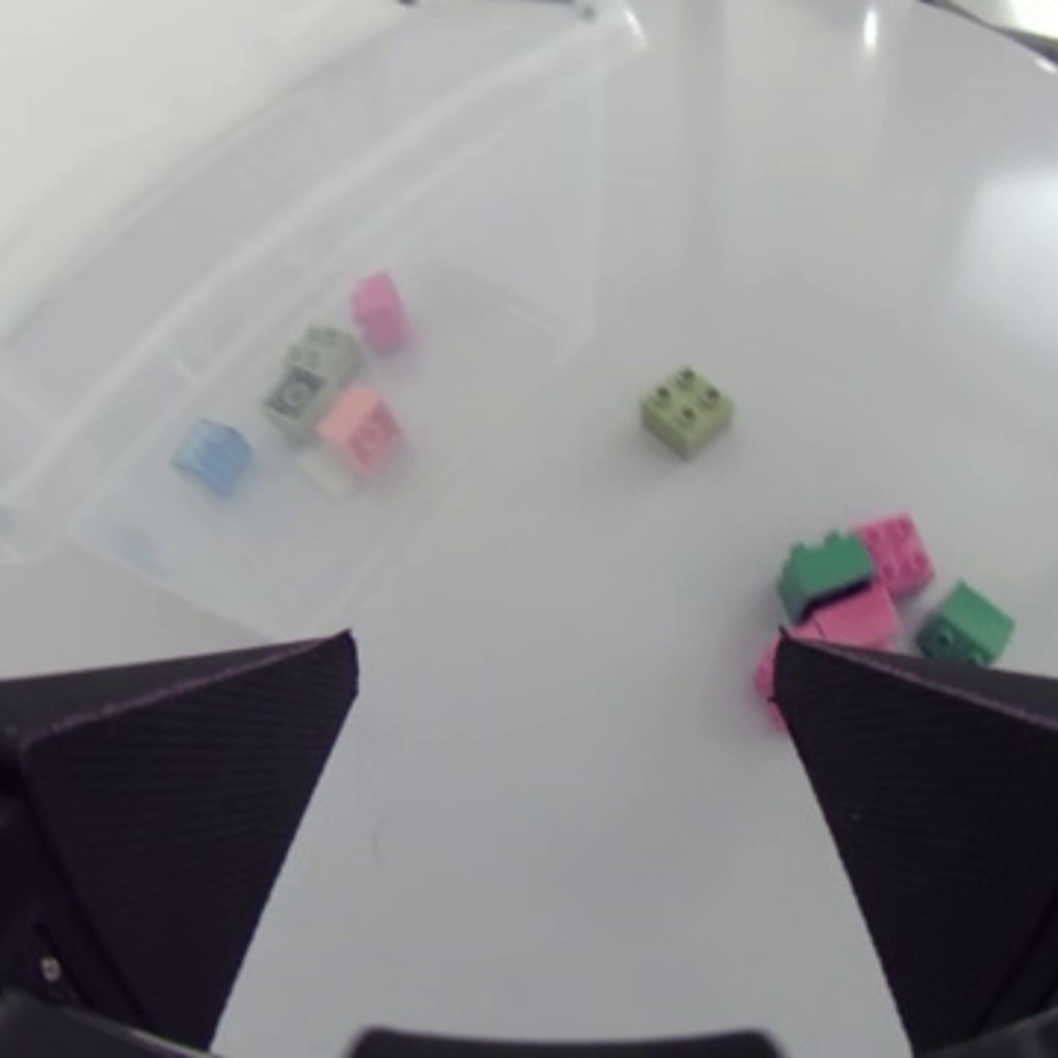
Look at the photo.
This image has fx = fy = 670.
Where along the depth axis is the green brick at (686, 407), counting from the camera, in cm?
29.6 cm
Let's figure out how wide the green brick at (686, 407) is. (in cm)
3.5 cm
